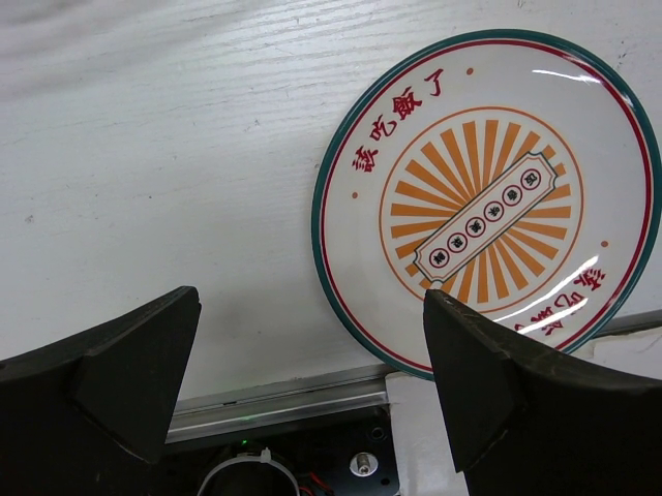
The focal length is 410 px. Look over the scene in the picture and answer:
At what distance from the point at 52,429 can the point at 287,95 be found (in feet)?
0.63

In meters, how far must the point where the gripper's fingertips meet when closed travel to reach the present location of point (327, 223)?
0.10

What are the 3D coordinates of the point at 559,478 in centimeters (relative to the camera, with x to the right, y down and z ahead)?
(4.0, 3.8, 6.7)

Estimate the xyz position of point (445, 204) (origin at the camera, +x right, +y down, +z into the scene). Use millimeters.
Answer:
(73, -28, 242)

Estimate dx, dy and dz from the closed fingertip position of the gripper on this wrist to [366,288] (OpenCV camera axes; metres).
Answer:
(0.032, 0.006, 0.103)

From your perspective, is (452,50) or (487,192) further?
(487,192)

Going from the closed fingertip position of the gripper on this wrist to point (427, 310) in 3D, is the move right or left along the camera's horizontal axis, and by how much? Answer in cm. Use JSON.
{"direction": "right", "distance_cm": 4.2}

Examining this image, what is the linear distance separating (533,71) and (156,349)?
23.7 cm

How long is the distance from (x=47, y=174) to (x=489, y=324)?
0.789 feet

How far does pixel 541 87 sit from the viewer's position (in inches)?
8.98

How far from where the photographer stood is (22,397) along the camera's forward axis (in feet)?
0.21

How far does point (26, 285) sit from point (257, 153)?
16.0 centimetres

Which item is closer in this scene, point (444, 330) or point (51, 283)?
point (444, 330)

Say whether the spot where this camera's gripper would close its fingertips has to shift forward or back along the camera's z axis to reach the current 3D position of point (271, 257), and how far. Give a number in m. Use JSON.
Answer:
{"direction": "forward", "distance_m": 0.095}

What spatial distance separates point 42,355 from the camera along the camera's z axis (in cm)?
8.4

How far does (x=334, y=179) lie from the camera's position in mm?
234

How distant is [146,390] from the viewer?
10.9 cm

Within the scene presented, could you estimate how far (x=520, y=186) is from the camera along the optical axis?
0.24 meters

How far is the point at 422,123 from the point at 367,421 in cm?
19.4

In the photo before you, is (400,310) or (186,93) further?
(400,310)

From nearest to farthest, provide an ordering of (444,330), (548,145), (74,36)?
(444,330) → (74,36) → (548,145)

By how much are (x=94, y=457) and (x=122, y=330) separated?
0.094ft

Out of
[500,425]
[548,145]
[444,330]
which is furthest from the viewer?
[548,145]

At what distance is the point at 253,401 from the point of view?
0.880 feet

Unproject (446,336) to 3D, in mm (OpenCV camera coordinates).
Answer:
(37, 25, 121)

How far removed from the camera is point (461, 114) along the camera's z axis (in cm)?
22.9

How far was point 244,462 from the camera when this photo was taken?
0.835ft
